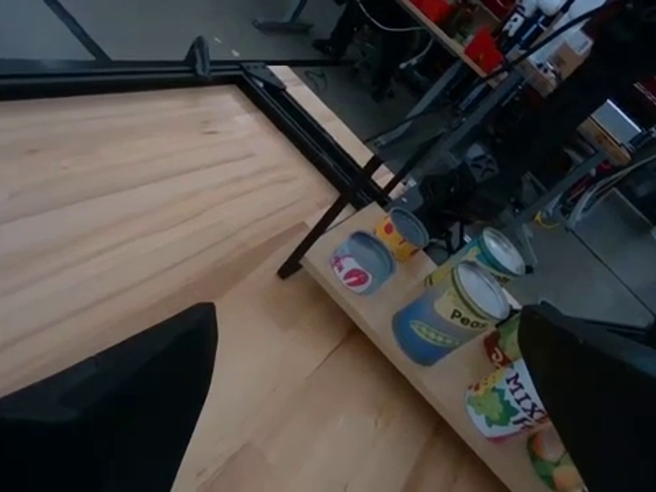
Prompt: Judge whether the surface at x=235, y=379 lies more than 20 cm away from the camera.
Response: yes

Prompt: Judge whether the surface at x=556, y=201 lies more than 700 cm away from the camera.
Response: no

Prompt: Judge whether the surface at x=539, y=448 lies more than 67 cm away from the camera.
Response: no

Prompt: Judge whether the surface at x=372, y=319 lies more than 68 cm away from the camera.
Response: no

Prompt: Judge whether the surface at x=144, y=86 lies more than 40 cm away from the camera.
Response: yes

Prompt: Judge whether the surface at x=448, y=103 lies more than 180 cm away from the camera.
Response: yes

